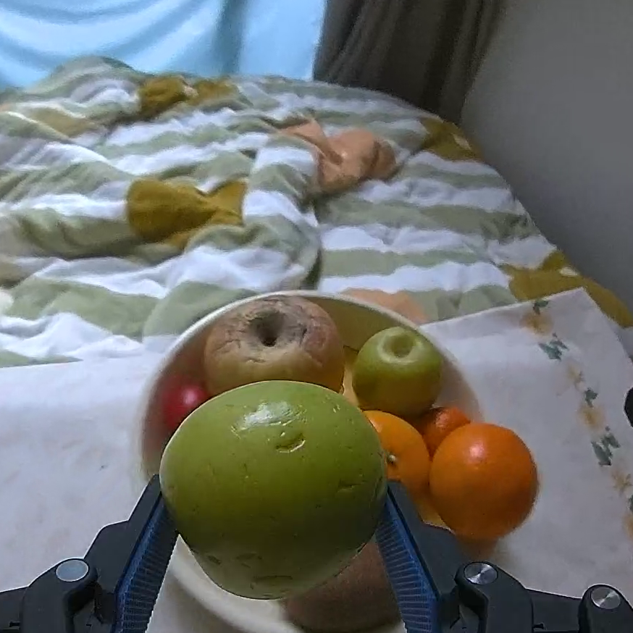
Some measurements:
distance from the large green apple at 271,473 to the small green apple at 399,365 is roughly 159 millimetres
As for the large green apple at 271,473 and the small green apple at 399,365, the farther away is the small green apple.
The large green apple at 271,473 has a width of 48 millimetres.
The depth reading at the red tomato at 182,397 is 221 millimetres.
